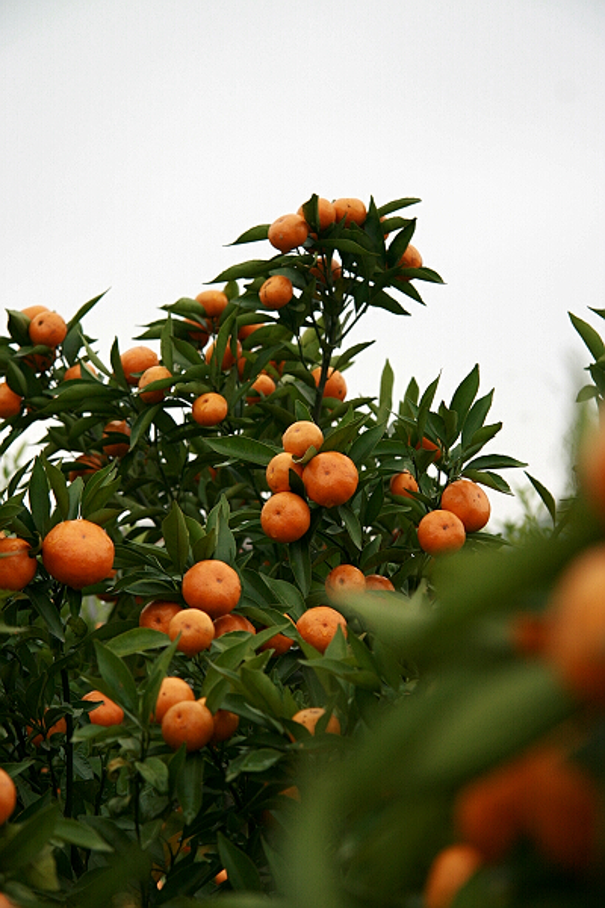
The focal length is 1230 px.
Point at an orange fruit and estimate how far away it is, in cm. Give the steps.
Pixel: (77, 553)
Edges: (43, 542), (112, 563)
Size in the image = √((112 − 43)² + (563 − 542)²) = 72 px
Real size ≈ 5.9 cm
Depth = focal length × real size ÷ size in the image = 1230 × 5.9 ÷ 72 = 100.8 cm
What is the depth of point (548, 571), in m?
0.55
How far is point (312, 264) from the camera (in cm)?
131.0
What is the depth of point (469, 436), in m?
1.19
